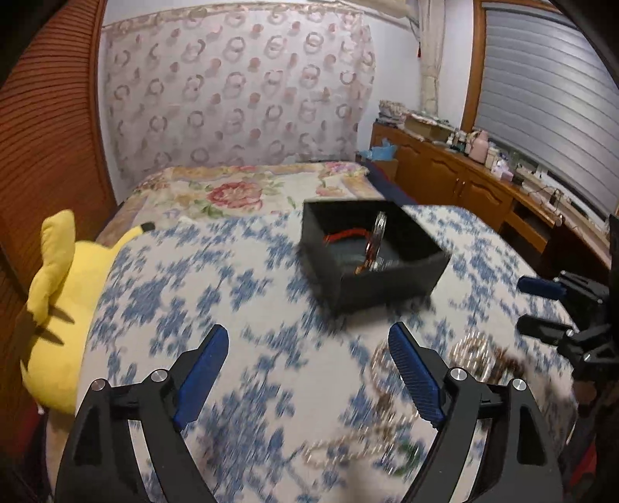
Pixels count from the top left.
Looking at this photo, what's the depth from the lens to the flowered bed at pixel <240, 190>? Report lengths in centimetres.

Looks like 106 centimetres.

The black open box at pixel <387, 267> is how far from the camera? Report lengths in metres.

0.20 metres from the camera.

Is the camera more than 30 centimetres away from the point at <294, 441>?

no

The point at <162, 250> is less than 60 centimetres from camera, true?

yes

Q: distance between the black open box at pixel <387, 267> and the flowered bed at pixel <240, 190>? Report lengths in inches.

Around 40 inches, point to point.

